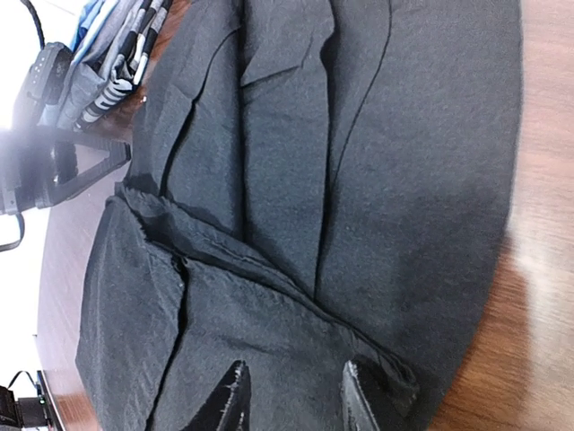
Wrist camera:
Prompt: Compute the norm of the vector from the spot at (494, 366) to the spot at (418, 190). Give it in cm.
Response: 6.6 centimetres.

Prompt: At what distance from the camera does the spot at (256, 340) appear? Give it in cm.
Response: 11.8 centimetres.

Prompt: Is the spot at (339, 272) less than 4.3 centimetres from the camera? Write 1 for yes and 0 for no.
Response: 0

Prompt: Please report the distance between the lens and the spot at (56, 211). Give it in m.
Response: 0.424 metres.

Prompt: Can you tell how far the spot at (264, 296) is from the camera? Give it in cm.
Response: 11.9 centimetres.

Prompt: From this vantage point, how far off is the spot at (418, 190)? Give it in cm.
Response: 9.6 centimetres.

